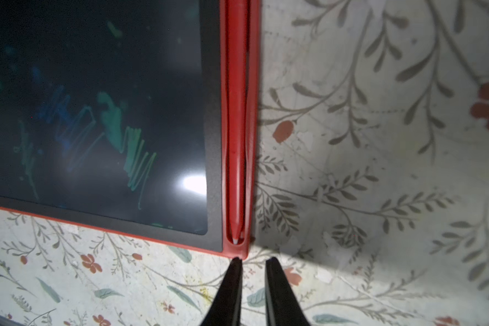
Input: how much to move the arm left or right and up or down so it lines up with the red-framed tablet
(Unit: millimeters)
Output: left 99 mm, then up 35 mm
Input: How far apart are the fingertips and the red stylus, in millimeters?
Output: 92 mm
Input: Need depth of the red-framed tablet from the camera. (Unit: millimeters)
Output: 111 mm
